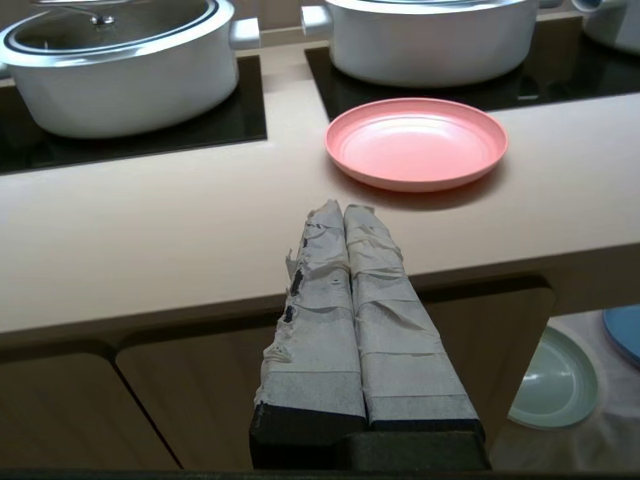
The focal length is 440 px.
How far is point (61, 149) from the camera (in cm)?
58.0
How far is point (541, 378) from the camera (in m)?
0.72
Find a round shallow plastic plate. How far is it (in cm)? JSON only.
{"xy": [559, 389], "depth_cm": 70.0}
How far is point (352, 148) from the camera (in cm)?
51.2
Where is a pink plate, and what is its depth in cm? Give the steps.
Location: (408, 144)
Edges: (326, 145), (507, 145)
Apparent size = 507 - 326 = 181 px
True size ~ 19.2 cm
Distance = focal length * true size / apparent size = 440 * 19.2 / 181 = 46.7 cm
